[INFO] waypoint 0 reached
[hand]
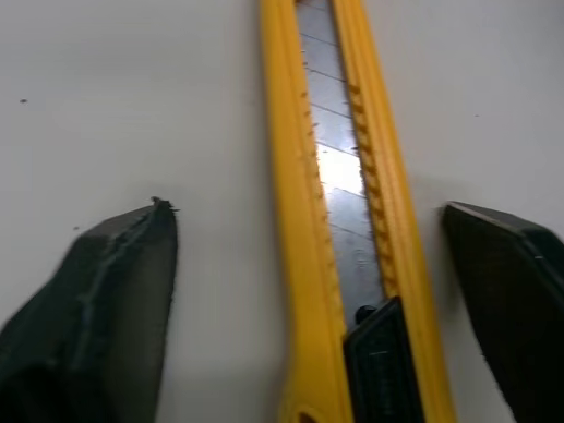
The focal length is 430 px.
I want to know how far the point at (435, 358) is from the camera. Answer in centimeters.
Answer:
~8.3 centimeters
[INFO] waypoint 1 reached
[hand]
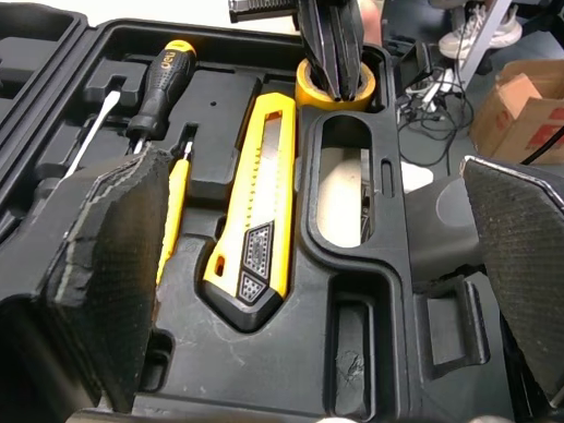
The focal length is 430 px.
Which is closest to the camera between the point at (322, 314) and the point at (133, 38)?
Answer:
the point at (322, 314)
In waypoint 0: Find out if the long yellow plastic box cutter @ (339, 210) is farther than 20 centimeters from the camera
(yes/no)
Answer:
no
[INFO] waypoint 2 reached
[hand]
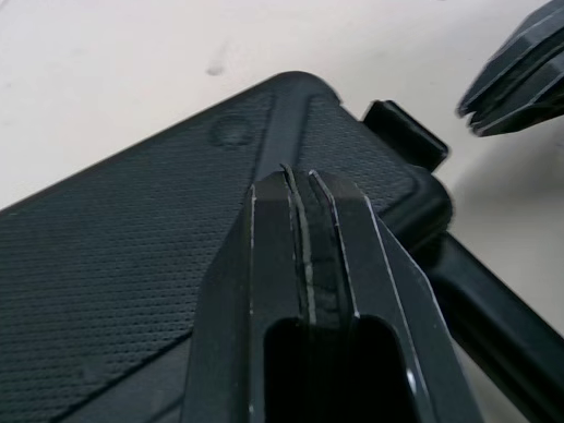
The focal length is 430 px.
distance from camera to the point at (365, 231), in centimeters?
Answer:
~6.6 centimeters
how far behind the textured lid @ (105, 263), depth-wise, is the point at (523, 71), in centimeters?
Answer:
~3.4 centimeters
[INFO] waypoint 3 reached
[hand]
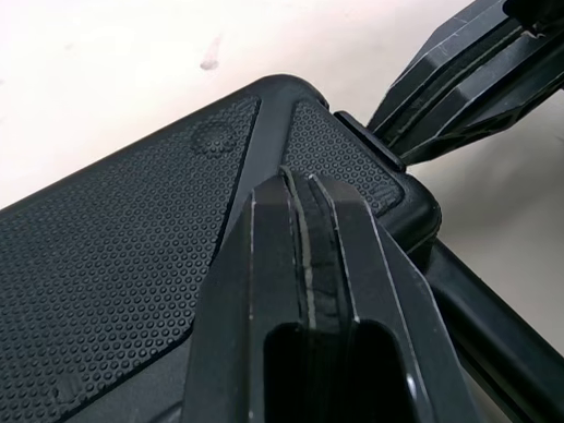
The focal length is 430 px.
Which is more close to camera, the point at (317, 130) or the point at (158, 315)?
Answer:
the point at (158, 315)
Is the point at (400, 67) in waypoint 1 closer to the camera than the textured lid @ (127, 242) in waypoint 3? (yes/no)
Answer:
no
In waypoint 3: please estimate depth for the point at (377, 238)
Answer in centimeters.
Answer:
~6.7 centimeters
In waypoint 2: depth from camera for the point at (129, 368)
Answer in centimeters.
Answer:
~8.4 centimeters
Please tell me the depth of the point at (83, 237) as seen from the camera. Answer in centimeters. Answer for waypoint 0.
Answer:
~7.2 centimeters
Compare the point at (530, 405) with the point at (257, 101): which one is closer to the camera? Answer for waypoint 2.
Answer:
the point at (530, 405)
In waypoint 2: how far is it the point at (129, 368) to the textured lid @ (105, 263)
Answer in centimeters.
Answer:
~2.6 centimeters
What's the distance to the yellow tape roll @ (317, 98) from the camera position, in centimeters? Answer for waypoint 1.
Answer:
~24.0 centimeters
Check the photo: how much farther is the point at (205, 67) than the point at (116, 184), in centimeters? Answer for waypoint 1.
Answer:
~20.7 centimeters
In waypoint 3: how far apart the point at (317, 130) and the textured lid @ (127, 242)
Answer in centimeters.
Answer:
~5.4 centimeters
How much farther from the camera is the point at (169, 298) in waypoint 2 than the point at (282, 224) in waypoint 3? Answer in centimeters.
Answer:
2.3 centimeters
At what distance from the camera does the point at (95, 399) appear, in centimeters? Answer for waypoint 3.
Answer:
~7.6 centimeters
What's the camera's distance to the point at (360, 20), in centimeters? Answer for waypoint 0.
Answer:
~10.5 centimeters
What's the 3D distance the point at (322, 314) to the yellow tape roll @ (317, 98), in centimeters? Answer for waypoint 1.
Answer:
~12.4 centimeters
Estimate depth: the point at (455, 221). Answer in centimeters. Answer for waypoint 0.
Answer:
~9.6 centimeters
